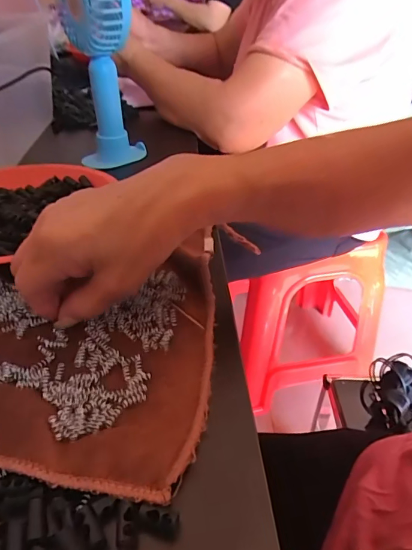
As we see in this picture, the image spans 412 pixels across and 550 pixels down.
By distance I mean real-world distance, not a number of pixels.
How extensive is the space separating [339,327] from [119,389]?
143.6 cm

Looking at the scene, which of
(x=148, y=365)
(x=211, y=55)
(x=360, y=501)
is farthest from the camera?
(x=211, y=55)

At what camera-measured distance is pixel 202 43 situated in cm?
98.5

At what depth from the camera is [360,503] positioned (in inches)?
12.49

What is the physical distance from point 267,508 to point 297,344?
1.21 meters

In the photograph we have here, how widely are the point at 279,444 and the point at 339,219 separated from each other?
27.9 cm

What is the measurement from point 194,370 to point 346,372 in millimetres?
888

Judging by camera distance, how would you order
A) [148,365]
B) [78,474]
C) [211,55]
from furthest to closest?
[211,55], [148,365], [78,474]

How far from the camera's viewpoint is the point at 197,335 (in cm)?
28.3

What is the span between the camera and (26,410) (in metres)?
0.22

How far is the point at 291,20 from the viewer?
60.4cm

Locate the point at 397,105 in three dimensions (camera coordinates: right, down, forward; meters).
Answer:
(0.341, -0.300, 0.758)

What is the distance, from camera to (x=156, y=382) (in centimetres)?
25.0

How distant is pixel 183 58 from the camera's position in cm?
96.1

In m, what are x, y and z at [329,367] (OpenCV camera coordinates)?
(0.311, 0.233, 1.045)

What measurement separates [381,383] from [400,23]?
1.967 feet

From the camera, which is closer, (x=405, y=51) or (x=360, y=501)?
(x=360, y=501)

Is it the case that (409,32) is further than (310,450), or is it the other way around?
(409,32)

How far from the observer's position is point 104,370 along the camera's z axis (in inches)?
10.02

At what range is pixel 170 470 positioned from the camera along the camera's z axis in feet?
0.66

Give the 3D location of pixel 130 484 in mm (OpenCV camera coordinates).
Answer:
(-36, 99, 193)

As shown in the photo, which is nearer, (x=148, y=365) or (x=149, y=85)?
(x=148, y=365)

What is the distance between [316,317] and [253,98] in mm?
1071
